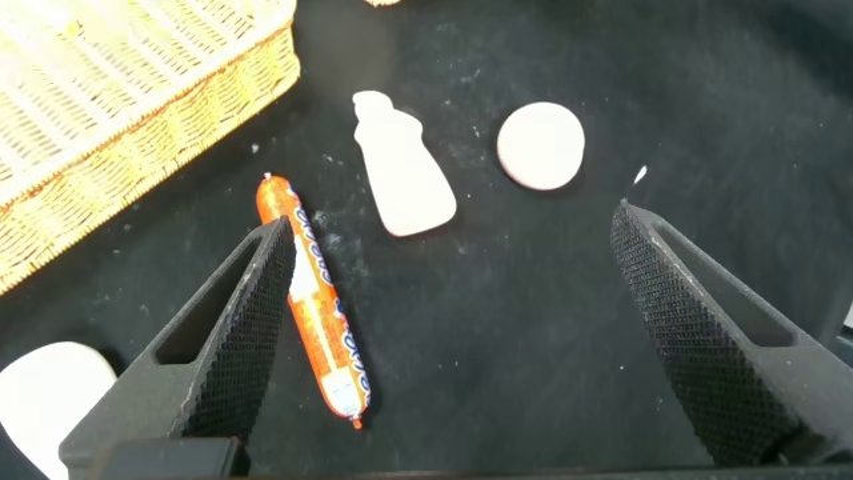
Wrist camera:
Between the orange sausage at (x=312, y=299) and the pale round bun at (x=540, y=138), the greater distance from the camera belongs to the pale round bun.
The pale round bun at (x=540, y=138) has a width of 0.07 metres.
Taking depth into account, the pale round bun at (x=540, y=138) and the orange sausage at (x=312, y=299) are 0.21 metres apart.
